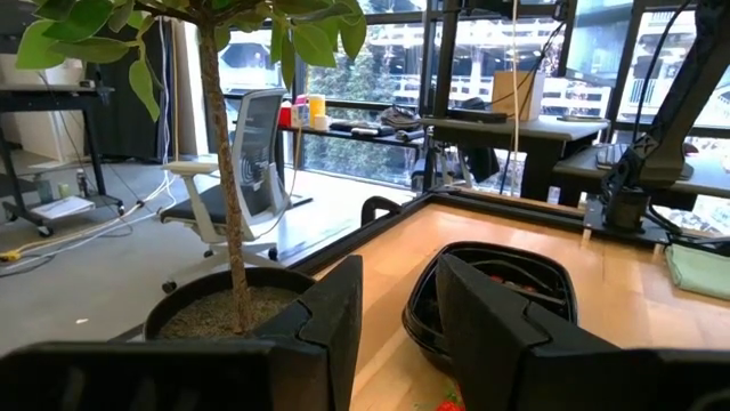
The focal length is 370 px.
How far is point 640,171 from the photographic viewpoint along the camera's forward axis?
1.942ft

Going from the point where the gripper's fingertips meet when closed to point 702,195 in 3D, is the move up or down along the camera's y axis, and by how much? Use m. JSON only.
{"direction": "up", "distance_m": 0.047}

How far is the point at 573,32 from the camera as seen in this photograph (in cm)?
83.7

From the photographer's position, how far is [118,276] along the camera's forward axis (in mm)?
2118

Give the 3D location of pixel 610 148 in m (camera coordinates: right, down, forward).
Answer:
(0.762, -0.188, 1.150)

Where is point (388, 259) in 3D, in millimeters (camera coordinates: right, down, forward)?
(29, 74, 544)

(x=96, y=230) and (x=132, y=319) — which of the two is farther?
(x=96, y=230)

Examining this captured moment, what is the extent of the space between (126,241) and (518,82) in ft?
8.761

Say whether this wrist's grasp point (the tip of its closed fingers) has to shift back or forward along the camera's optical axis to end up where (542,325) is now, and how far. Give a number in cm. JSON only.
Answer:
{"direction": "back", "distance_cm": 4.5}

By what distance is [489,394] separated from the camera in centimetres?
7.1

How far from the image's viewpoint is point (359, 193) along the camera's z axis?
11.990 feet

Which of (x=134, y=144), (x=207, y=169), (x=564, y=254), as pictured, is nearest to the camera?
(x=564, y=254)

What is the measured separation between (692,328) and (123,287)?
2367mm

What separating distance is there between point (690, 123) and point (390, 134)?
1843 mm

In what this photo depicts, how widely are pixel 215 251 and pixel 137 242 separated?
60.9 cm

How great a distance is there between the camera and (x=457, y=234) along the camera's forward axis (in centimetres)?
65.0

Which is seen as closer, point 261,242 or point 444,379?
point 444,379

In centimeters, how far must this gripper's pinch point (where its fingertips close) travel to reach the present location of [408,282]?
38.4

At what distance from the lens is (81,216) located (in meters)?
2.968

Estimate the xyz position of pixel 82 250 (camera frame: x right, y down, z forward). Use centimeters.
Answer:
(-188.3, 27.4, 240.8)

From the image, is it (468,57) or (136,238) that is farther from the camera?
(468,57)

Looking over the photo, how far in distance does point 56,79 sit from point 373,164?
269.0 centimetres

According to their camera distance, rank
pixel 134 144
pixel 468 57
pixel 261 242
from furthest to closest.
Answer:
pixel 134 144 → pixel 468 57 → pixel 261 242

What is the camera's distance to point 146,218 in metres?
2.979

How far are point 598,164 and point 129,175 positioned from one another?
4404 mm

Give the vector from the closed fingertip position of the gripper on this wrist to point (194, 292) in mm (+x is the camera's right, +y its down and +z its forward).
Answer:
(-144, 45, 173)

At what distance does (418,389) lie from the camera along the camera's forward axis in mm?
312
